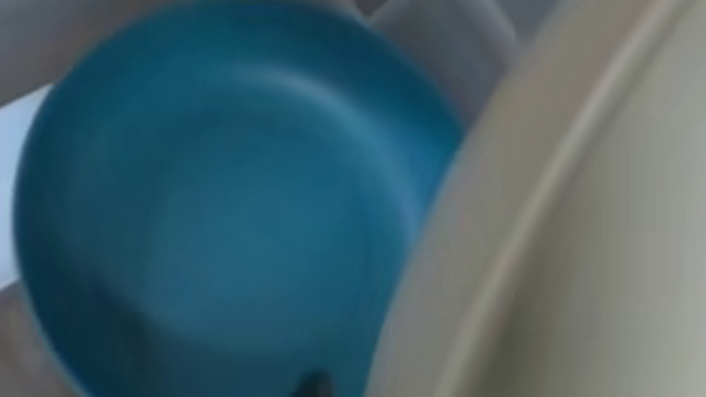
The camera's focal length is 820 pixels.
Which is further into the scene, point [239, 18] or point [589, 242]? point [239, 18]
Which is further into the scene, point [508, 365] or point [31, 26]? point [31, 26]
Which is further into the scene, point [689, 182] or point [395, 119]? point [395, 119]
depth of point [641, 270]
Report lengths in centimeters. 11.6 centimeters
